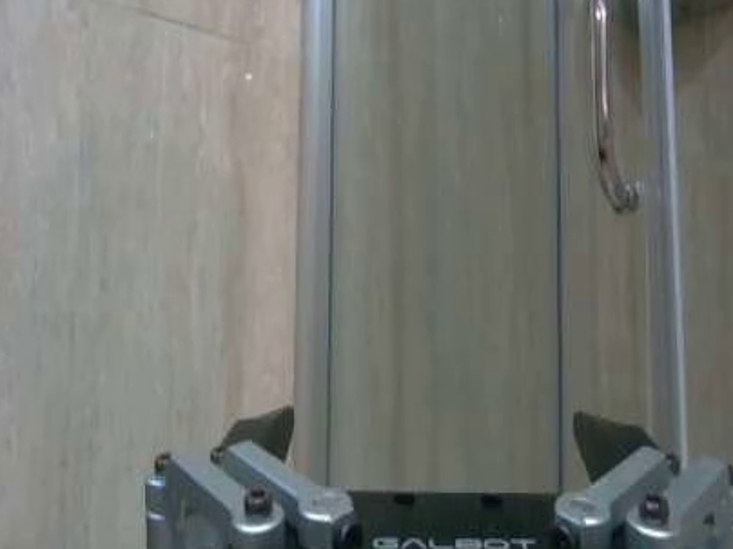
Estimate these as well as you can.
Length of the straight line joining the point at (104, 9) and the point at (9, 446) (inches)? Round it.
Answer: ~14 inches
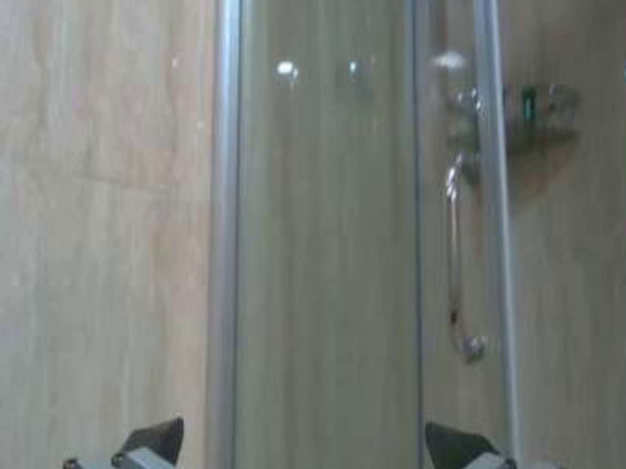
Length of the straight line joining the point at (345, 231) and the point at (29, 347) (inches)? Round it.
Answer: ~17 inches
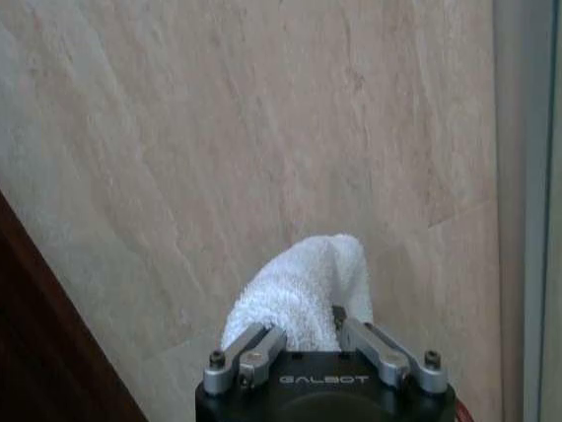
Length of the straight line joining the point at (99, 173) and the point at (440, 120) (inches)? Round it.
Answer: ~14 inches
